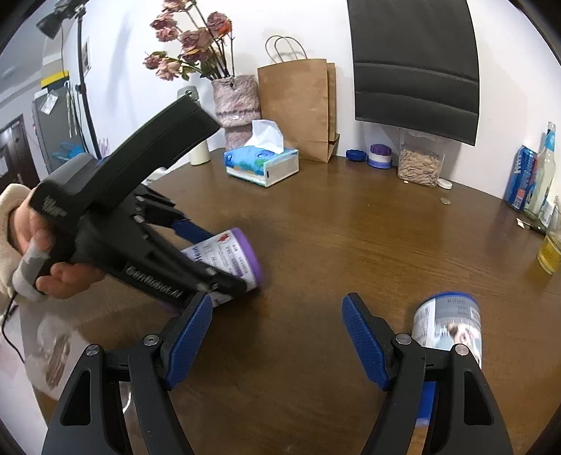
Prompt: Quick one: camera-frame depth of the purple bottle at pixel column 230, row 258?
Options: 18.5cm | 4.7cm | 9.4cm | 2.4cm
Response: 18.5cm

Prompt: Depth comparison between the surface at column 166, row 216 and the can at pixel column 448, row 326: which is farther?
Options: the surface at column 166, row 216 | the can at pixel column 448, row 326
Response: the surface at column 166, row 216

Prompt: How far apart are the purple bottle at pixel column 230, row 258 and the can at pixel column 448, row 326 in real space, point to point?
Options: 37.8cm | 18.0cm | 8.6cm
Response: 18.0cm

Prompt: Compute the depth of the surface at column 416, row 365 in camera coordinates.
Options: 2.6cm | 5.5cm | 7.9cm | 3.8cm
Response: 5.5cm

